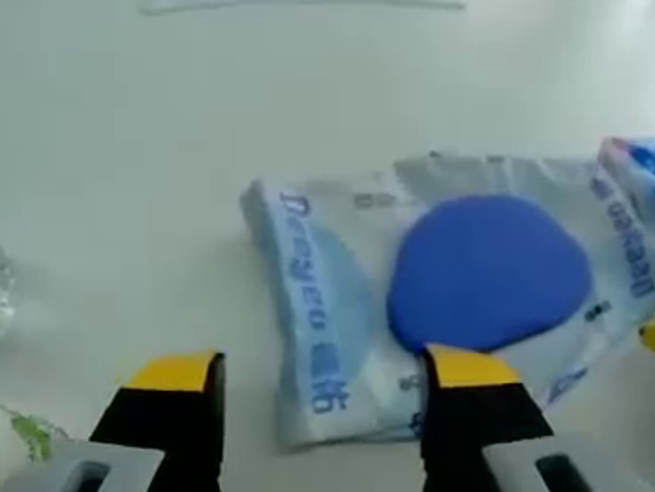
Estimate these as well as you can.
Operator: Which is the closer of the two, the spot at pixel (x=196, y=384) or the spot at pixel (x=552, y=385)?
Robot: spot at pixel (x=196, y=384)
Operator: So how far away from us is the spot at pixel (x=408, y=372) in this picture (centimetres)? Digits only.
Robot: 15.4
Operator: Measure the spot at pixel (x=408, y=372) to the spot at pixel (x=552, y=385), straight line. Give it in centimetres. Digits only.
Robot: 7.6
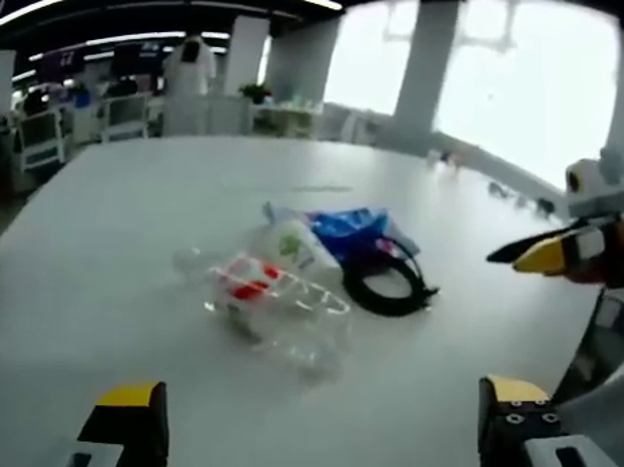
Operator: Which is the closer of the two, the spot at pixel (x=273, y=431) or the spot at pixel (x=436, y=376)?
Robot: spot at pixel (x=273, y=431)
Operator: So how far away from us is the spot at pixel (x=521, y=420) in this picture (centimetres)? Digits only.
Robot: 5.7
Operator: Measure the spot at pixel (x=138, y=350) to the spot at pixel (x=436, y=376), straight line. Give it in centimetres. Digits only.
Robot: 26.8
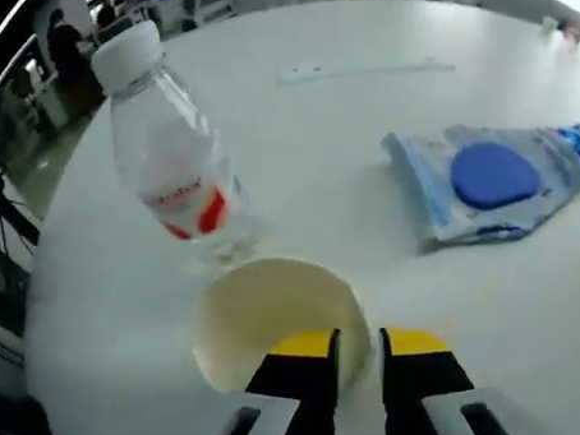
Operator: Which is the closer of the two, the spot at pixel (x=510, y=412) or the spot at pixel (x=295, y=165)?
Robot: spot at pixel (x=510, y=412)
Operator: So how far away from us is the spot at pixel (x=564, y=132) in this picture (centimetres)? Digits only.
Robot: 20.5
Operator: Measure the spot at pixel (x=510, y=412) to the spot at pixel (x=351, y=228), straight line. Give it in centimetres. Digits only.
Robot: 17.9
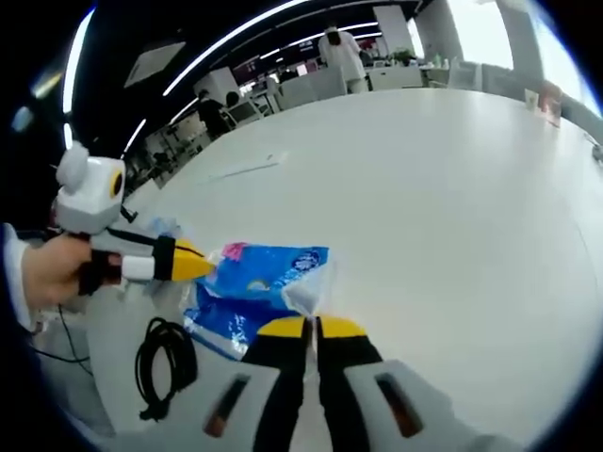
Operator: Which is the closer of the two, the spot at pixel (x=431, y=151) or the spot at pixel (x=241, y=157)?
Robot: spot at pixel (x=431, y=151)
Operator: So how far away from us is the spot at pixel (x=393, y=96) in this picture (centimetres)? Digits only.
Robot: 50.2
Operator: Measure the spot at pixel (x=393, y=96) to the spot at pixel (x=241, y=157), straight line. Give it in centimetres. Digits only.
Robot: 52.0
